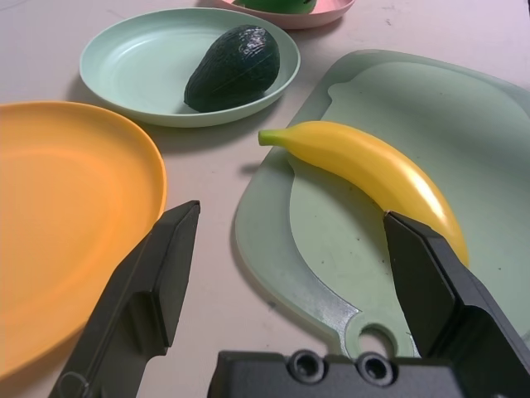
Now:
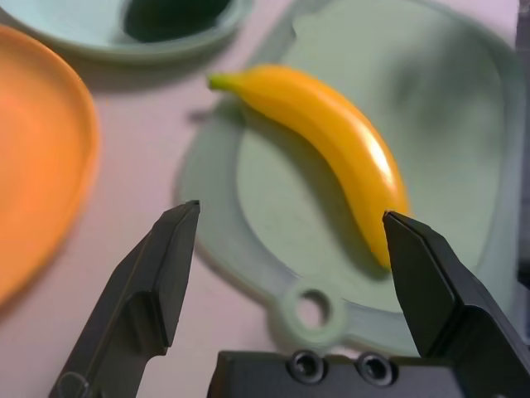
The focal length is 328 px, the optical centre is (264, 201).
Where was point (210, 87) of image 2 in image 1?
[261, 142]
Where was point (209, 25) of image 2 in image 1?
[259, 96]
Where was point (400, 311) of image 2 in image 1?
hidden
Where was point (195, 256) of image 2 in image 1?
[253, 292]
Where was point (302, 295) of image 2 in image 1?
[364, 329]
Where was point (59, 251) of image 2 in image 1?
hidden
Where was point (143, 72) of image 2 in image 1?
[202, 137]
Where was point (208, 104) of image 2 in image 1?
[259, 159]
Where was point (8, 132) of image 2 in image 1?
[93, 188]
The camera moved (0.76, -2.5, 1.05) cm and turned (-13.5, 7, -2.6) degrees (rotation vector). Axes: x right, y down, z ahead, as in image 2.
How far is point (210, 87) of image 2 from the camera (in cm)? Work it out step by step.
Match in image 1: (261, 142)
Lens distortion: small
Corrected for the turn = (261, 142) rotated by (13.5, -7, 2.6) degrees = (224, 55)
Shift in y = 55 - 87 = -32 px
Pixels from centre = 55 - 201 = -146 px
Depth = (focal length * move down - pixels from centre * move ahead) / shift = (328 * (-2.5) - (-146) * 1.05) / (-32) = (-820 - (-153.3)) / (-32) = -666.7 / (-32) = 20.8 cm
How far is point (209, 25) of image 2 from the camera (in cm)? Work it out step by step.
Match in image 1: (259, 96)
Lens distortion: small
Corrected for the turn = (259, 96) rotated by (13.5, -7, 2.6) degrees = (223, -1)
Shift in y = -1 - 25 = -26 px
Pixels from centre = -1 - 201 = -202 px
Depth = (focal length * move down - pixels from centre * move ahead) / shift = (328 * (-2.5) - (-202) * 1.05) / (-26) = (-820 - (-212.1)) / (-26) = -607.9 / (-26) = 23.4 cm
